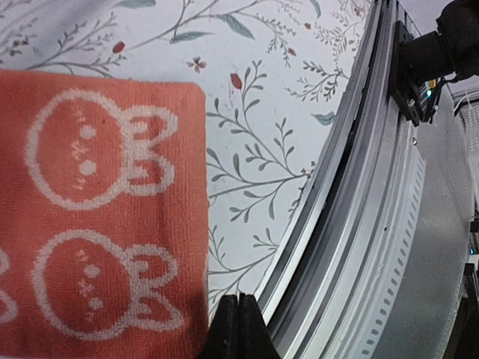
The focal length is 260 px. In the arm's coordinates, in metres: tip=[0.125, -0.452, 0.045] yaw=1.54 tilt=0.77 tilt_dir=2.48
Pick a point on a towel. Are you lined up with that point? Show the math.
Towel: at (103, 200)
Going straight down, the gripper lands at: (205, 285)
Error right in the picture ≈ -0.050 m
Error up in the picture ≈ 0.041 m
Picture right, in the arm's axes = (cos(yaw), sin(yaw)) = (cos(1.54), sin(1.54)) = (0.031, 1.000)
Picture up, in the arm's axes = (-sin(yaw), cos(yaw)) = (-1.000, 0.031)
Move = error right × picture right + error up × picture up = -0.050 × (0.031, 1.000) + 0.041 × (-1.000, 0.031) = (-0.043, -0.049) m
Goal = tip + move = (0.125, -0.452) + (-0.043, -0.049) = (0.082, -0.501) m
Length of the move = √((-0.043)² + (-0.049)²) = 0.065 m
Lined up (within 0.02 m)? 0.065 ≥ 0.02, so no
